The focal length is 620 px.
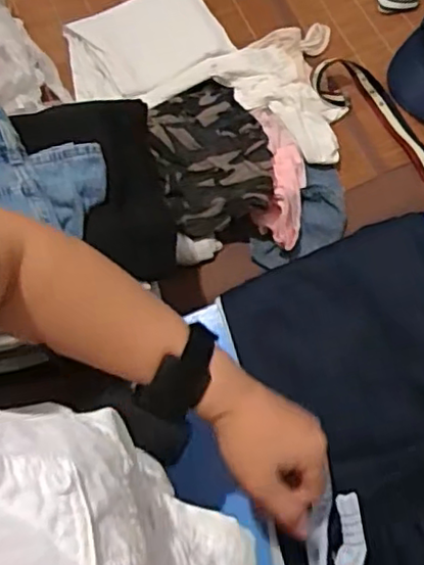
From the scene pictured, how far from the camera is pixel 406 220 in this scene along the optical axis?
0.630 meters

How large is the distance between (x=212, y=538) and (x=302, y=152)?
28.60 inches

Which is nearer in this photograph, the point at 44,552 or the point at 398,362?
the point at 44,552

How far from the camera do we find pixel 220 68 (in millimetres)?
1051

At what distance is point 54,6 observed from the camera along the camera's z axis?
1223 millimetres

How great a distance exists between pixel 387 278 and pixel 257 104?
20.18 inches

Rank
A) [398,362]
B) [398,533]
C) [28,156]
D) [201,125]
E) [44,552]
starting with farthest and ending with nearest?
1. [201,125]
2. [28,156]
3. [398,362]
4. [398,533]
5. [44,552]

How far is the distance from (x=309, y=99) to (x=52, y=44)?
1.714 feet

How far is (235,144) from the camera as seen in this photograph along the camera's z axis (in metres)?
0.993

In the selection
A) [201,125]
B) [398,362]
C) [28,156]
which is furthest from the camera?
[201,125]

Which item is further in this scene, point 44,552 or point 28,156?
point 28,156

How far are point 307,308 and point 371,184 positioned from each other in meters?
0.485

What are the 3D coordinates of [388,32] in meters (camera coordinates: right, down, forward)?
(0.336, -0.477, 1.094)

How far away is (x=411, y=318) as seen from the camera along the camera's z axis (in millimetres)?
605

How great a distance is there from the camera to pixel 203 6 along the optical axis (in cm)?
112.4

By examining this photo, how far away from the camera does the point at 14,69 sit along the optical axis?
3.327 ft

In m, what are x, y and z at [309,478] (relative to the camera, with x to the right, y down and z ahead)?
(0.074, 0.137, 0.482)

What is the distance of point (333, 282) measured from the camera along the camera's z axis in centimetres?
62.6

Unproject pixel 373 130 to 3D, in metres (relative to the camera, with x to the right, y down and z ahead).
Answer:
(0.288, -0.273, 1.056)

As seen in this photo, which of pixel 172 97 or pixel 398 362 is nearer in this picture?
pixel 398 362

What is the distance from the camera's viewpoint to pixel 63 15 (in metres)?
1.227

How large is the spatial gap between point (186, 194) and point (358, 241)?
16.56 inches

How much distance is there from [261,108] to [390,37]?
31.0cm
